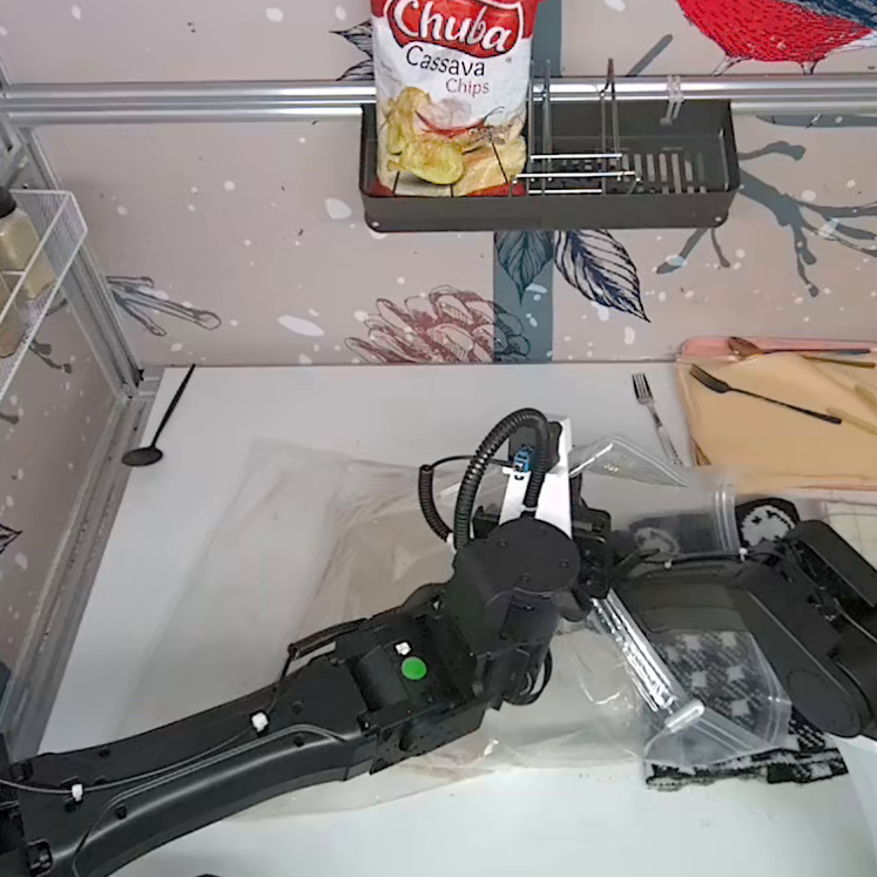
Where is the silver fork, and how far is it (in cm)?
(642, 391), 121.2 cm
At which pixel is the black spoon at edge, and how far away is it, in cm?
(149, 457), 114.2 cm
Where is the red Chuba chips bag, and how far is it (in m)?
(452, 22), 0.797 m
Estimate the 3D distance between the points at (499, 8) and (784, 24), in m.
0.36
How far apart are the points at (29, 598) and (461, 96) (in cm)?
78.2
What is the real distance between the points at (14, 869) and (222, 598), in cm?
59.7
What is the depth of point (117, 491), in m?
1.13
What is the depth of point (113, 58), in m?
0.95
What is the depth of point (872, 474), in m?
1.10
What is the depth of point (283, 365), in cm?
126.3
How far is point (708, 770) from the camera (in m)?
0.84
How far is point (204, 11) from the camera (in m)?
0.91
